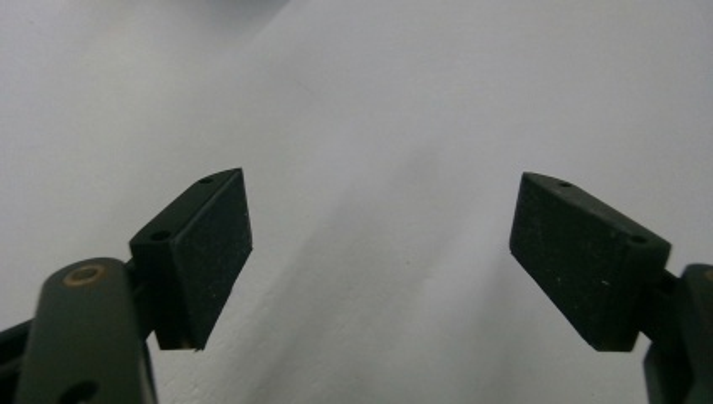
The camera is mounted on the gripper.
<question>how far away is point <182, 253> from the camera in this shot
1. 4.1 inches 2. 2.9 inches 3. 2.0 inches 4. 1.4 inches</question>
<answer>2</answer>
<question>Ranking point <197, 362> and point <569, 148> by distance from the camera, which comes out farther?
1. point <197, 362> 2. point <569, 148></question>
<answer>2</answer>
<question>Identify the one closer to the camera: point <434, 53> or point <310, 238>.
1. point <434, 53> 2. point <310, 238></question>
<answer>2</answer>
